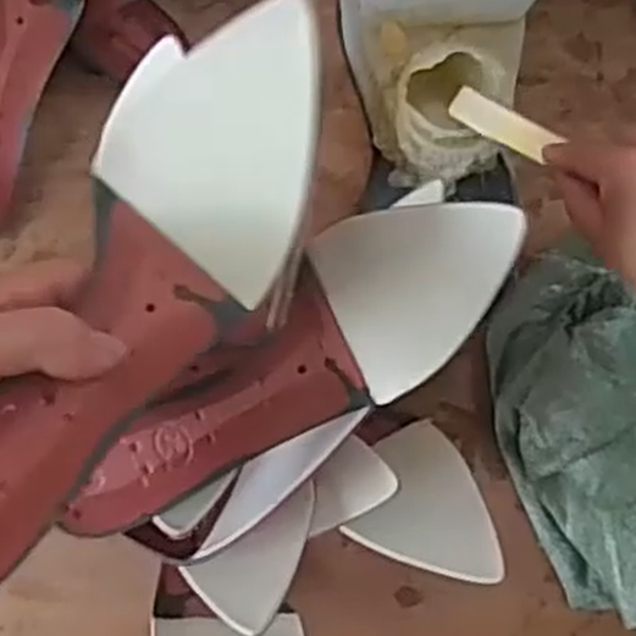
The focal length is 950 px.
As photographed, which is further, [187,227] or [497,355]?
[497,355]

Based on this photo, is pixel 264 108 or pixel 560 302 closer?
pixel 264 108

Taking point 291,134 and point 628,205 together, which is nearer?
point 291,134

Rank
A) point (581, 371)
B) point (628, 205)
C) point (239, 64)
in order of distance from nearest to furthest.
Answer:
1. point (239, 64)
2. point (628, 205)
3. point (581, 371)

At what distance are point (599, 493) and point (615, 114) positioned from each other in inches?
9.51

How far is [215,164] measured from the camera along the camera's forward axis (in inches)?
14.03

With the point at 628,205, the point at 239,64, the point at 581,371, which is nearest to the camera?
the point at 239,64

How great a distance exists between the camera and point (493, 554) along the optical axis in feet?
1.685

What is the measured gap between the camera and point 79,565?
1.916 ft

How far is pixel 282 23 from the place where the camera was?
0.336 metres

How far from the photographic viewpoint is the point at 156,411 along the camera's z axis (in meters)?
0.440

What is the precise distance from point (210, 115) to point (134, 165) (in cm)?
3.8

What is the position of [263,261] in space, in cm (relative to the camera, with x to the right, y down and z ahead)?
(-2.2, -2.2, 37.2)

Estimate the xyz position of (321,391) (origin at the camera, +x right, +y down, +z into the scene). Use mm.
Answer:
(2, 34, 460)

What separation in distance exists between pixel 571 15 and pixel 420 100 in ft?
0.447

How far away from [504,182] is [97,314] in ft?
1.039

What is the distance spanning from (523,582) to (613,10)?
1.208 ft

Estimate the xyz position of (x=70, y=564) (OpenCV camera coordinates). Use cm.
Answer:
(-14.7, 14.5, 58.4)

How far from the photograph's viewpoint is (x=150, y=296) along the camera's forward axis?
376mm

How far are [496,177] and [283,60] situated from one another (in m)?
0.279

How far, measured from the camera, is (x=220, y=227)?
0.367 m

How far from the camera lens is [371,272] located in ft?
1.411

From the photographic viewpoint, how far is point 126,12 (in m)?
0.541
